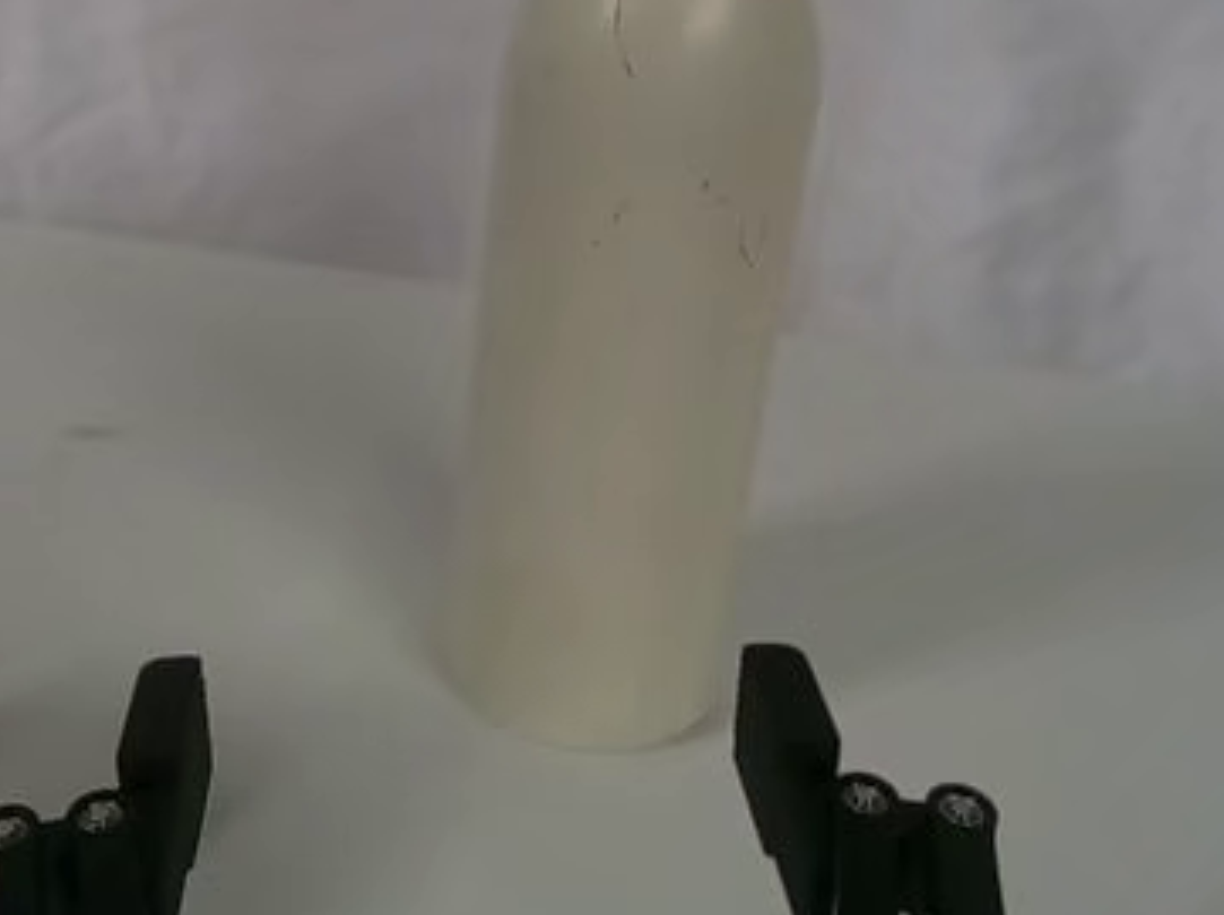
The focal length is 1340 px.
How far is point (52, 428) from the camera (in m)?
0.44
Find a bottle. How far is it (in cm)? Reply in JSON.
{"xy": [662, 55], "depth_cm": 25.4}
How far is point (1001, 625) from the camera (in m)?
0.38
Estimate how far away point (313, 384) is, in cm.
48.6
